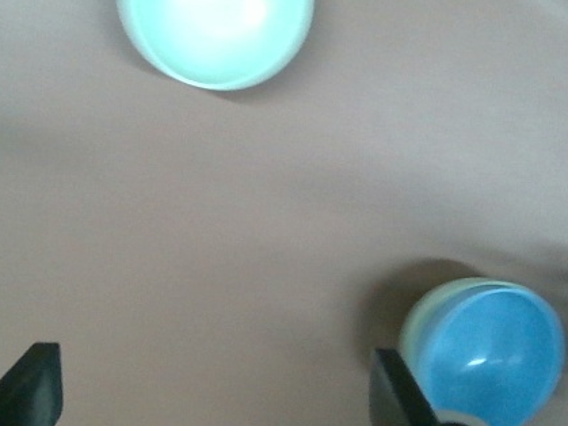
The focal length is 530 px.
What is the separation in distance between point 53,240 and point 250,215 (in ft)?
0.564

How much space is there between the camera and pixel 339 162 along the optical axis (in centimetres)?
46.3

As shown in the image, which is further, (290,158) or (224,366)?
(224,366)

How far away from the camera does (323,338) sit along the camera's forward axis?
0.500m

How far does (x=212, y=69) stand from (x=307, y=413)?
33.2cm

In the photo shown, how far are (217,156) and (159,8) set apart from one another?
5.08 inches

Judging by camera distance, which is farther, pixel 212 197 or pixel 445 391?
pixel 445 391

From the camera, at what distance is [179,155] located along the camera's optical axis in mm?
442

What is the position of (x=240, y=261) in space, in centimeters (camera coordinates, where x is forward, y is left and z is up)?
(47.2, 3.9, -4.2)

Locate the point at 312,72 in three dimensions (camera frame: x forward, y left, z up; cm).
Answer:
(44.1, -2.4, 11.9)

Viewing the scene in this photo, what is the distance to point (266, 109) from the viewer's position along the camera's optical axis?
1.455 ft

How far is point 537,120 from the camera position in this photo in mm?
479

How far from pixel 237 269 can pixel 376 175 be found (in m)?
0.148

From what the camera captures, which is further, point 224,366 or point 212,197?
point 224,366

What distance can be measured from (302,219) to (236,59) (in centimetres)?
15.2

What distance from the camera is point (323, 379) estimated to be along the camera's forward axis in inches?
20.08

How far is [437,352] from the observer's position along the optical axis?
484 millimetres

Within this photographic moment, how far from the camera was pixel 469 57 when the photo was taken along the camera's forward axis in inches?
18.02

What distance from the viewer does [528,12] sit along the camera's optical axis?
456 millimetres

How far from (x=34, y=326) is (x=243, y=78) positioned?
0.288 meters

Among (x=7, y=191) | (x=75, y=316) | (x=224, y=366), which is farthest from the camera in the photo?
(x=224, y=366)

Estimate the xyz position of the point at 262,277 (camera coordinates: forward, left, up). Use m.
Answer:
(0.478, 0.020, -0.057)

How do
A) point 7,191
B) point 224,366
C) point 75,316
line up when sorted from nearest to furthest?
point 7,191
point 75,316
point 224,366
